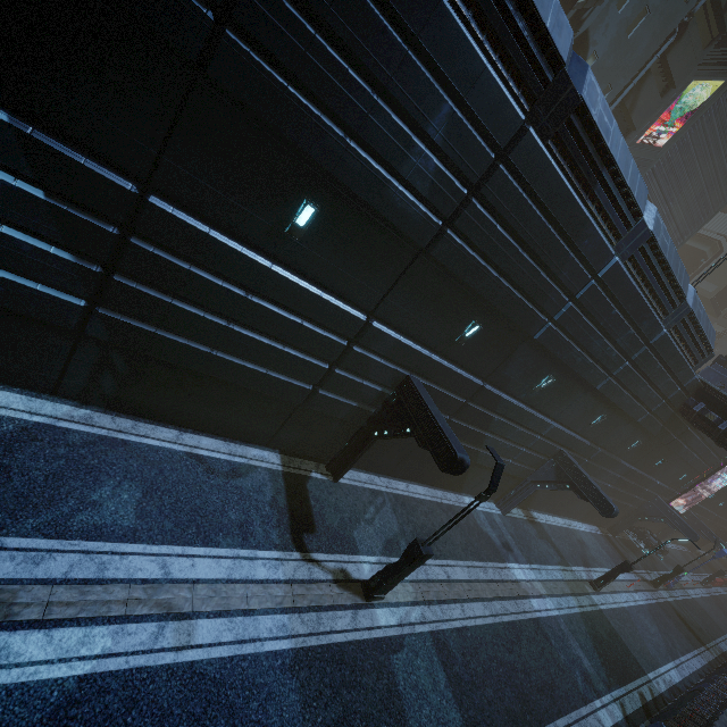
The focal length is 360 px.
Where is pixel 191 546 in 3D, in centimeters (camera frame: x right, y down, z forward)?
(-406, 433, 858)

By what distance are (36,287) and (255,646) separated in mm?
8820

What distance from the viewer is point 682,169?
2436cm

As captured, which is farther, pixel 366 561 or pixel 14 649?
pixel 366 561

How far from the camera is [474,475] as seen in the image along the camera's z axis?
18.5m

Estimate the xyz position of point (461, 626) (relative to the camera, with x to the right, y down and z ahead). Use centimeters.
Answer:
(327, 875, 1210)

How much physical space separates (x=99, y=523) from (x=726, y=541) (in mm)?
67207

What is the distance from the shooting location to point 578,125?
30.4ft

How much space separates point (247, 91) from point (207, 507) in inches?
371

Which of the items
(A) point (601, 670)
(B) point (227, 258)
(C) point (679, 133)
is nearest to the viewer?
(B) point (227, 258)

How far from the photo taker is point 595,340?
561 inches

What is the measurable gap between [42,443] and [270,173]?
790 centimetres

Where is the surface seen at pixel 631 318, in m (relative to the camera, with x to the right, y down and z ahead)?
(10.40, -1.74, 14.13)

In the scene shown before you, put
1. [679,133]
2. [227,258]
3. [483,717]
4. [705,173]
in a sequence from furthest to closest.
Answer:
[705,173] → [679,133] → [483,717] → [227,258]

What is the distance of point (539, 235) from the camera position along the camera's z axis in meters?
10.4

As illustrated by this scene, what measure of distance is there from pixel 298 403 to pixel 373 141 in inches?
295

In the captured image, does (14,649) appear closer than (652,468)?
Yes

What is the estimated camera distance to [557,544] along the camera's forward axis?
72.7 feet

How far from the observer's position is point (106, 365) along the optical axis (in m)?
9.10

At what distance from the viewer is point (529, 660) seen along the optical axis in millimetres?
12930

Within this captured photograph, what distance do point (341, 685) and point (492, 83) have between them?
13.7 metres

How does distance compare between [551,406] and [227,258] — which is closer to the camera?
[227,258]

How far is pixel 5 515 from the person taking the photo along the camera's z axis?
6883 mm
